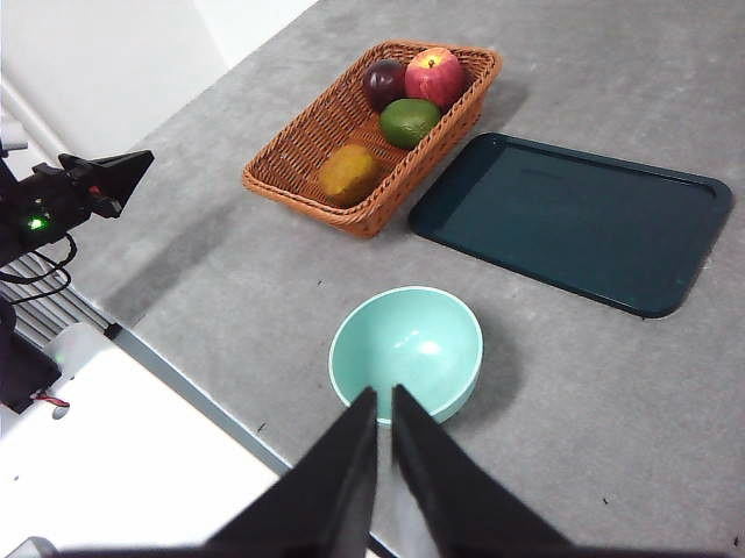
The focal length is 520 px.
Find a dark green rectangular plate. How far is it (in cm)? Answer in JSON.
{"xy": [614, 231], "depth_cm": 47.7}
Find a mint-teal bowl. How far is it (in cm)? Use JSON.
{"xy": [414, 337], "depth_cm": 44.7}
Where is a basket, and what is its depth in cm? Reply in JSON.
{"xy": [283, 171], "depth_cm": 63.0}
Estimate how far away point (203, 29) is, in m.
1.488
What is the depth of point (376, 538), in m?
0.375
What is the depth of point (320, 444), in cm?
9.3
